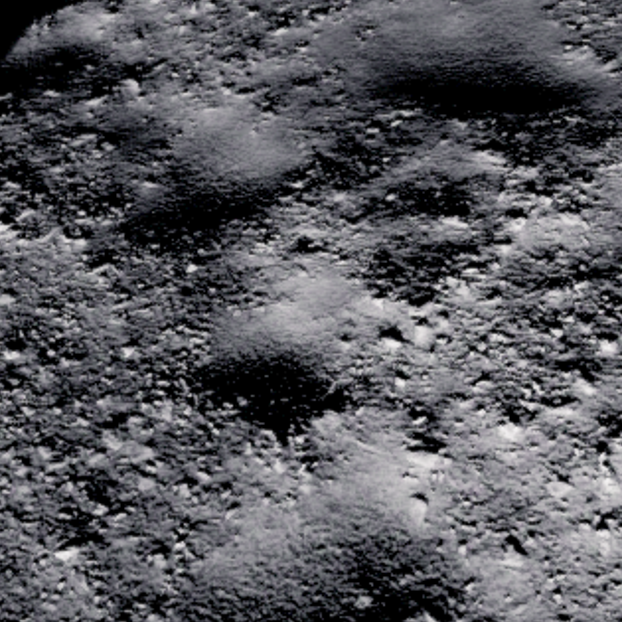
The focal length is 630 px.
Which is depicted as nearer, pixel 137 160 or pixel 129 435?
pixel 129 435

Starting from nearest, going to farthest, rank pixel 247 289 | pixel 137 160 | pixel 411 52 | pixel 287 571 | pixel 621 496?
pixel 621 496, pixel 287 571, pixel 247 289, pixel 411 52, pixel 137 160

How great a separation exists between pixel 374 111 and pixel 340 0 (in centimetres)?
115

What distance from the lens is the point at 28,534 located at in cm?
313

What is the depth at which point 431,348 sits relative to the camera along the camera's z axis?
288 centimetres

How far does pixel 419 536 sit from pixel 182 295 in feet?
5.55

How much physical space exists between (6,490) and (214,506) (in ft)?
3.28

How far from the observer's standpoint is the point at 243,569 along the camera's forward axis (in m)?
2.79

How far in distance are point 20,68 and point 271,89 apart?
2.09m

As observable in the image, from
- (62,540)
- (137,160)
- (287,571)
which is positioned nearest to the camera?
(287,571)

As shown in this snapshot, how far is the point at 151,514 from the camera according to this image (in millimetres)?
3008

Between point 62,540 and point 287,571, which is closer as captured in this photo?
point 287,571

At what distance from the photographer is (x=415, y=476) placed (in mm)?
2721

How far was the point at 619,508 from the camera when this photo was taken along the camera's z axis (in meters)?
2.38

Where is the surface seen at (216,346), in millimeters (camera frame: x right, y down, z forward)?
(-442, 148, 3282)

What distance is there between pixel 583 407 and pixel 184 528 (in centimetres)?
174

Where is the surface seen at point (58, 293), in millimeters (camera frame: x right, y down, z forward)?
(-1339, -133, 3700)

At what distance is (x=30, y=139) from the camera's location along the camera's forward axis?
4353 millimetres

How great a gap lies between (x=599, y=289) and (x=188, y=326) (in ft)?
6.60

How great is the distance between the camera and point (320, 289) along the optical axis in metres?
3.21

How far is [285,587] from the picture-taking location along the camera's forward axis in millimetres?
2718

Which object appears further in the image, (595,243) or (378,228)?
(378,228)

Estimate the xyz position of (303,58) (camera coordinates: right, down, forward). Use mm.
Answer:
(-49, -1664, 3987)
